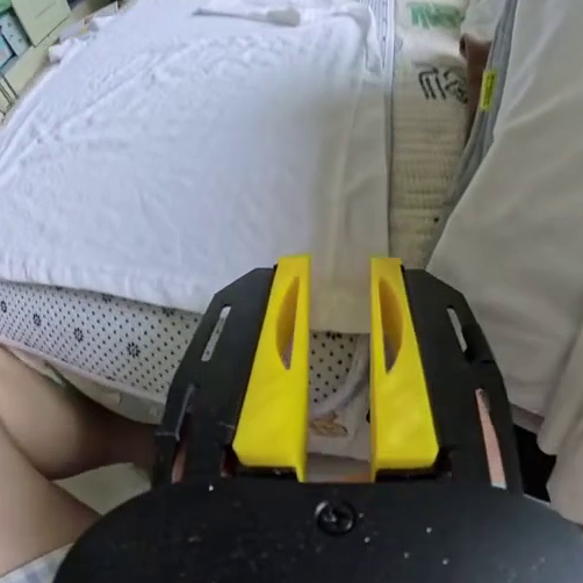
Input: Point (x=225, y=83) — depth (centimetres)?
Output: 28.9 cm
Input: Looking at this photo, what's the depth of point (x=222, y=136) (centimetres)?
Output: 25.6 cm
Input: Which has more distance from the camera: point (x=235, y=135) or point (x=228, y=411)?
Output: point (x=235, y=135)
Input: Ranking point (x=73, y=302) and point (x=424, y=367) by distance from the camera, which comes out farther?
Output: point (x=73, y=302)
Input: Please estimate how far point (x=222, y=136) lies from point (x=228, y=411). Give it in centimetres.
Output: 24.7 cm
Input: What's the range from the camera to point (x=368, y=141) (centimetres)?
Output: 23.8 cm
